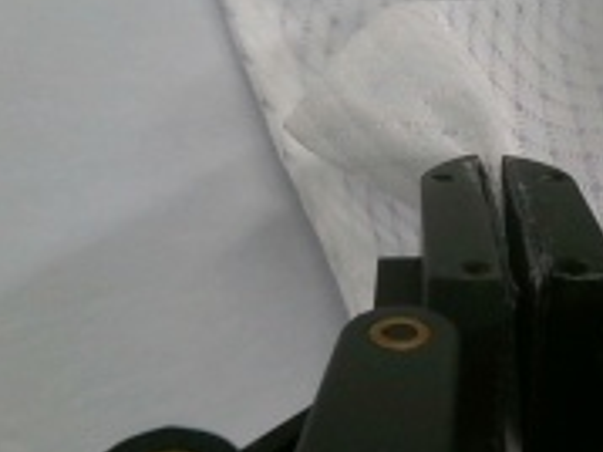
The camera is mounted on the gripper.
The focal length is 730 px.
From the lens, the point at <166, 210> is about 6 inches away.
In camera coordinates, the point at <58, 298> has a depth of 5 inches.
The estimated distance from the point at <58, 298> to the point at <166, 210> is 1 inch.
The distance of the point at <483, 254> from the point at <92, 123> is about 4 inches.
